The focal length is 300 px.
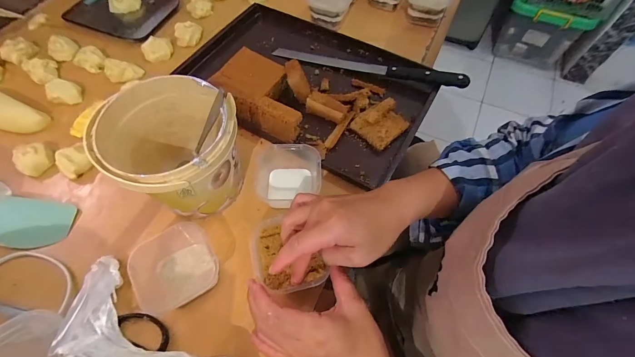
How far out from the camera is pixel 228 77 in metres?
0.429

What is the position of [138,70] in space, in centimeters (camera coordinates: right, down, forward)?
(-28.9, -17.5, 48.5)

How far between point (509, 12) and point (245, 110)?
1.655 m

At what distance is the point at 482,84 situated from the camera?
169.3 centimetres

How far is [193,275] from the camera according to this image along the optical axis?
0.339 meters

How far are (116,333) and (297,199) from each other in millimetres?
188

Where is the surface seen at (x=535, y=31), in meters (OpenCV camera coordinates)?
(1.061, -0.714, 1.459)

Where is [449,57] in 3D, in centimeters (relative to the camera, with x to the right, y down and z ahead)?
(69.6, -63.6, 157.7)

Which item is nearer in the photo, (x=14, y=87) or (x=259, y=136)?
(x=259, y=136)

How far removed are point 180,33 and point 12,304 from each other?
1.428ft

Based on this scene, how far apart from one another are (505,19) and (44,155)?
1865 millimetres

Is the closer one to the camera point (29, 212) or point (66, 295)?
point (66, 295)

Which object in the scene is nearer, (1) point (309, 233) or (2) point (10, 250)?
(1) point (309, 233)

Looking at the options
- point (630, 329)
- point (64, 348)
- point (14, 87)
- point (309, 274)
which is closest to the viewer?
point (630, 329)

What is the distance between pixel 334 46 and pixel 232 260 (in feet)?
1.265

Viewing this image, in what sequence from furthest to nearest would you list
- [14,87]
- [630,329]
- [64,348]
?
[14,87] > [64,348] > [630,329]

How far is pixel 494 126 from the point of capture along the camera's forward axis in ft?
5.548

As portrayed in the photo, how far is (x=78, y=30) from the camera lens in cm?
52.5

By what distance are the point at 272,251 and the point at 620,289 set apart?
0.858 feet

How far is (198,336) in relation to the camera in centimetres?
30.9

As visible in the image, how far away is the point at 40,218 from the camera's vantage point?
0.362 meters

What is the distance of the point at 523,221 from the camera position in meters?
0.203

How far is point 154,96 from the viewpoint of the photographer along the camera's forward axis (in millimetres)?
327
